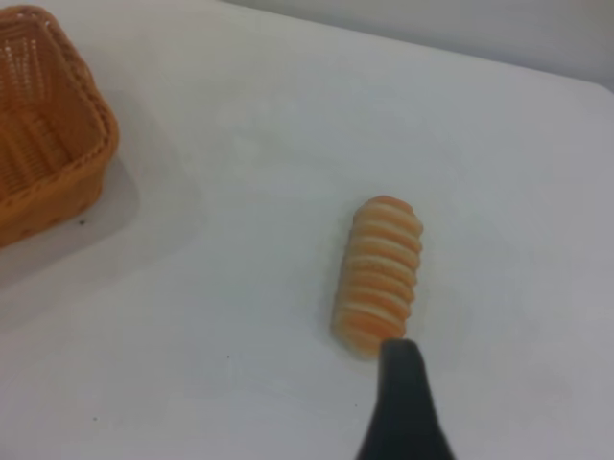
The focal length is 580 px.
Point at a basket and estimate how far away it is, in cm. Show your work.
Pixel: (59, 126)
Endpoints: (59, 27), (59, 221)
Apparent span = 221 − 27 = 194 px
Real span ≈ 16.1 cm
Distance from the camera = focal length × real span ÷ apparent span = 580 × 16.1 ÷ 194 = 48.1 cm
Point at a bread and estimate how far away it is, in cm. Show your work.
Pixel: (378, 280)
Endpoints: (342, 270), (415, 283)
Apparent span = √((415 − 342)² + (283 − 270)²) = 74 px
Real span ≈ 5.9 cm
Distance from the camera = focal length × real span ÷ apparent span = 580 × 5.9 ÷ 74 = 46.2 cm
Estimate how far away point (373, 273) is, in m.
0.458
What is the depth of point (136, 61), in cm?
61.1
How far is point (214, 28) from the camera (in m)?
0.652
